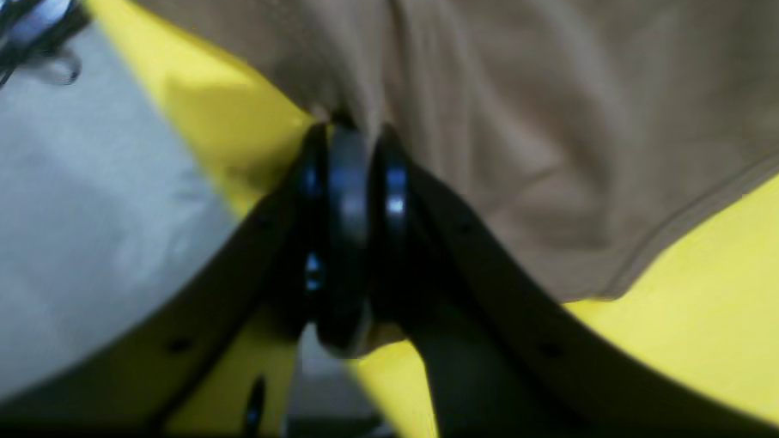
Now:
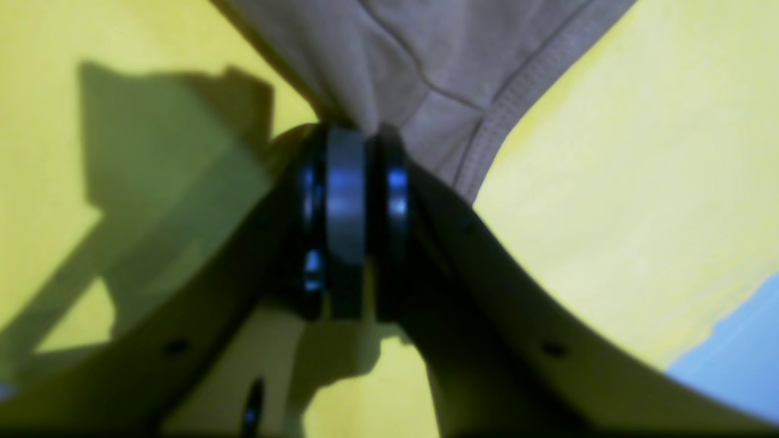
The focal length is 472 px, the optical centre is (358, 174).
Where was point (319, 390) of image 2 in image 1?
hidden
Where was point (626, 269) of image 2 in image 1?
[731, 367]
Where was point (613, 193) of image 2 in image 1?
[736, 305]
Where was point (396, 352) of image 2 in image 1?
hidden
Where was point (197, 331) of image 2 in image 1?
on the gripper
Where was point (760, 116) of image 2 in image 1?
out of view
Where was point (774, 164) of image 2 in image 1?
out of view
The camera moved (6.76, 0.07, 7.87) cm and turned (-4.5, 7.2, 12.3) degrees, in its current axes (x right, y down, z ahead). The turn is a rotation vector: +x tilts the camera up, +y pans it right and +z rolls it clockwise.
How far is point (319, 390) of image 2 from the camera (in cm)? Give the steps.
Same point in image 1: hidden, so can't triangulate
Depth by eye ≈ 16.0 cm
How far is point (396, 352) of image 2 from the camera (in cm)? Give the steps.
Same point in image 1: hidden, so can't triangulate
Depth by eye ≈ 16.7 cm
